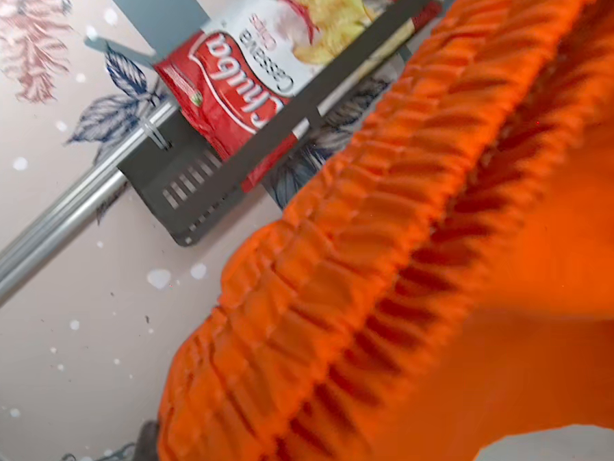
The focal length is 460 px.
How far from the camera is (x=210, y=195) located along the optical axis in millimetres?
472

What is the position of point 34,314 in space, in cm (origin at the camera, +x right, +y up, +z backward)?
(-37.3, -11.2, -57.8)

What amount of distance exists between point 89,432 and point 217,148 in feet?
1.530

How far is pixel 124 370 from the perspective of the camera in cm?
67.3

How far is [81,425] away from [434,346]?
73.6cm

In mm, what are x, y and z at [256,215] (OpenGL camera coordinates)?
(-81, 22, -710)

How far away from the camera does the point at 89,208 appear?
53.5 cm

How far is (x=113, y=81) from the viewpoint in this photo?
0.548 meters

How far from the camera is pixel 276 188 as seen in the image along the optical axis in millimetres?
712

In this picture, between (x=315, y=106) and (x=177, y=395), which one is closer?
(x=177, y=395)

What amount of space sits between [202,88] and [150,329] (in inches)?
14.08

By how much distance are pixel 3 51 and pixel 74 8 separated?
10.1 centimetres

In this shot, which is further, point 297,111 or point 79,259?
point 79,259

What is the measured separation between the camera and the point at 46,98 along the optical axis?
0.511m

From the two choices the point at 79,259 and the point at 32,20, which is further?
the point at 79,259

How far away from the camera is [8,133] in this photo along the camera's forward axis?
49.8 cm

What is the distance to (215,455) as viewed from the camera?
7.3 centimetres

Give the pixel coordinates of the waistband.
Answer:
(409, 275)
